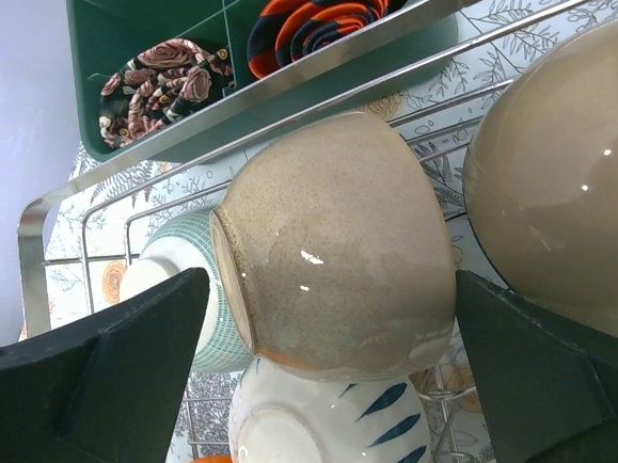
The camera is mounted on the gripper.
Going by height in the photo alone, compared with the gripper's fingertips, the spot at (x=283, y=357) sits lower.
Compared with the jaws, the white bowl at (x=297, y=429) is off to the left.
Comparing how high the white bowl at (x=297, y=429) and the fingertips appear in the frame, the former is lower.
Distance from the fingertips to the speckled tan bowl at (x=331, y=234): 2 cm.
